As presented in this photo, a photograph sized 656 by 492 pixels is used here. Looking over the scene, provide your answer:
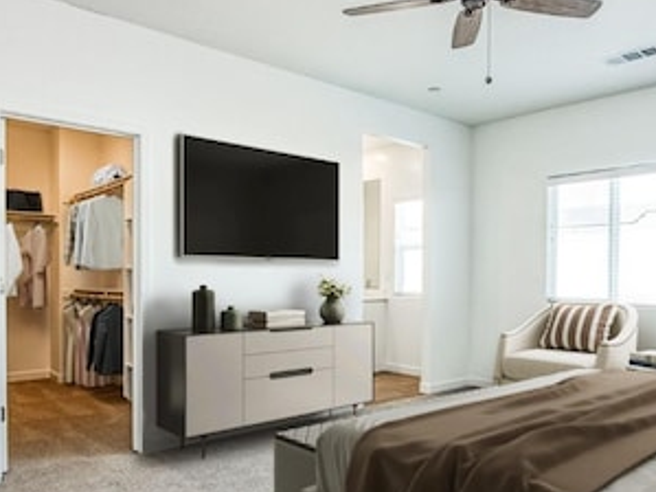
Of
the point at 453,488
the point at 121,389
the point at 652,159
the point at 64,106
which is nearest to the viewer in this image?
the point at 453,488

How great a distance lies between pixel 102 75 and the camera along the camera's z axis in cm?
392

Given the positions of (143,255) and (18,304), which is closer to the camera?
(143,255)

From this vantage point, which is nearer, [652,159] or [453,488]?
[453,488]

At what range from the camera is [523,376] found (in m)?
4.71

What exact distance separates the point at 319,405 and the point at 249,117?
213 cm

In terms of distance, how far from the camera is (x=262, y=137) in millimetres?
4668

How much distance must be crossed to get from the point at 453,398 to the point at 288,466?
72cm

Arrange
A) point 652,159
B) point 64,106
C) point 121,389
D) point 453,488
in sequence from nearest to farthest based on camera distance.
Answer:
point 453,488 → point 64,106 → point 652,159 → point 121,389

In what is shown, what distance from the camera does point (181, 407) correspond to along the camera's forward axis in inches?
148

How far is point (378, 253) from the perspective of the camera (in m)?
7.33

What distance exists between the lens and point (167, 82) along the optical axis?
4.20m

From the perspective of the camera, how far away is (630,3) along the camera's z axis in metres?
3.43

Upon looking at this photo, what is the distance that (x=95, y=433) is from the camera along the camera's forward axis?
440 centimetres

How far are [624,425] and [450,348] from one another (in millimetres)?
4152

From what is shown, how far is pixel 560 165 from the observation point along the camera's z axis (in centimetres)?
549

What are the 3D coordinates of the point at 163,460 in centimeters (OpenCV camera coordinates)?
(-100, 132, 381)

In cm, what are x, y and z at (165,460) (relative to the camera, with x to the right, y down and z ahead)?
(-98, 132, 381)

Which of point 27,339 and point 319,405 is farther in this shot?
point 27,339

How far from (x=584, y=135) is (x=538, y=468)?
447cm

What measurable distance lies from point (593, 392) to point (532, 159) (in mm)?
3725

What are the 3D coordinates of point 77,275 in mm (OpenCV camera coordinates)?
(-2546, 327, 6595)

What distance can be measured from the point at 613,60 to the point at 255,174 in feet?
8.75
